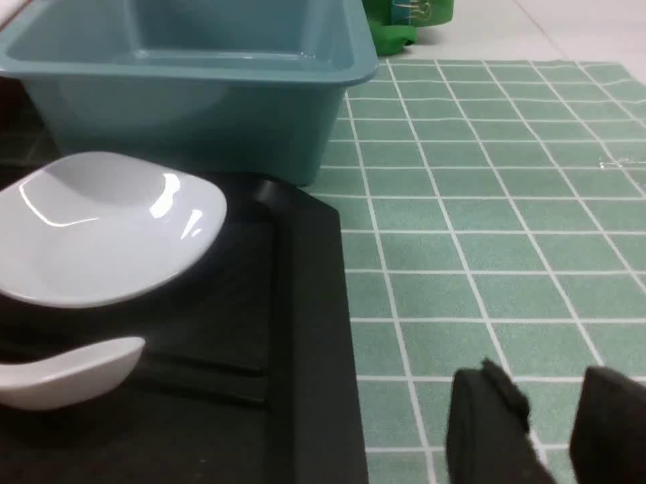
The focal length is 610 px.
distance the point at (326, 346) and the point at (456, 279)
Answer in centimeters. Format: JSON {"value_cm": 11.7}
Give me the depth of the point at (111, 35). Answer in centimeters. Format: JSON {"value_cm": 55.8}
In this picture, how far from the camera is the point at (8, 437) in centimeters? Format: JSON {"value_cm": 25.4}
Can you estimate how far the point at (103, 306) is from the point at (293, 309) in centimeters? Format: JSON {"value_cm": 10.4}
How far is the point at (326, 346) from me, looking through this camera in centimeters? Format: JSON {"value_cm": 27.0}
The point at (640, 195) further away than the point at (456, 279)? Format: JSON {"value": true}
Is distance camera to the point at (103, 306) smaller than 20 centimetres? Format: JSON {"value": false}
